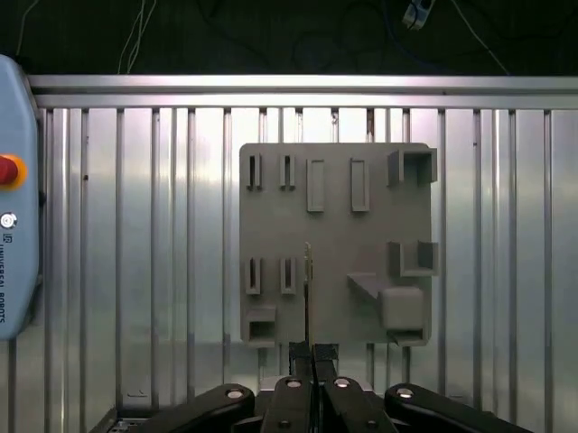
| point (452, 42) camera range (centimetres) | 122.2 |
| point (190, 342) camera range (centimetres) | 39.4 |
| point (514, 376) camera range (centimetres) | 39.1 |
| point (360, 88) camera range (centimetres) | 39.8 |
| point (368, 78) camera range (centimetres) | 39.6 |
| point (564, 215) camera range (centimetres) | 39.4 |
